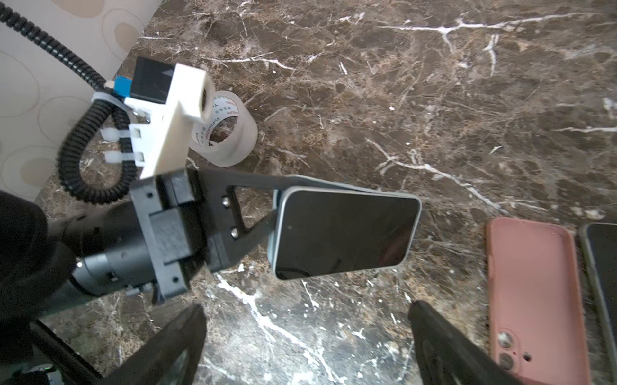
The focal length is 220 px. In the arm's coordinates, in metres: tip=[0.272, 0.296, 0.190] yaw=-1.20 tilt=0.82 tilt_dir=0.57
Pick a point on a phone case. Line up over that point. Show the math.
Phone case: at (538, 338)
Spot straight below the gripper: (339, 288)
Gap right in the picture ≈ 0.192 m
Gap up in the picture ≈ -0.039 m
Picture right, in the arm's axes = (cos(yaw), sin(yaw)) = (cos(-1.20), sin(-1.20)) = (0.362, -0.932)
Picture up, in the arm's axes = (-sin(yaw), cos(yaw)) = (0.932, 0.362)
Move = gap right × picture right + gap up × picture up = 0.192 × (0.362, -0.932) + (-0.039) × (0.932, 0.362) = (0.033, -0.193) m
Target = tip + move = (0.272, 0.296) + (0.033, -0.193) = (0.305, 0.103) m
Distance to move = √(0.033² + (-0.193)²) = 0.196 m
Lined up before moving (within 0.02 m)? 0.196 ≥ 0.02, so no
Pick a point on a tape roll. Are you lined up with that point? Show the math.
Tape roll: at (228, 153)
Spot straight below the gripper: (339, 288)
Gap right in the picture ≈ -0.149 m
Gap up in the picture ≈ 0.168 m
Picture right, in the arm's axes = (cos(yaw), sin(yaw)) = (cos(-1.20), sin(-1.20)) = (0.362, -0.932)
Picture up, in the arm's axes = (-sin(yaw), cos(yaw)) = (0.932, 0.362)
Move = gap right × picture right + gap up × picture up = -0.149 × (0.362, -0.932) + 0.168 × (0.932, 0.362) = (0.103, 0.200) m
Target = tip + move = (0.272, 0.296) + (0.103, 0.200) = (0.375, 0.496) m
Distance to move = √(0.103² + 0.200²) = 0.225 m
Lined up (within 0.02 m)? 0.225 ≥ 0.02, so no
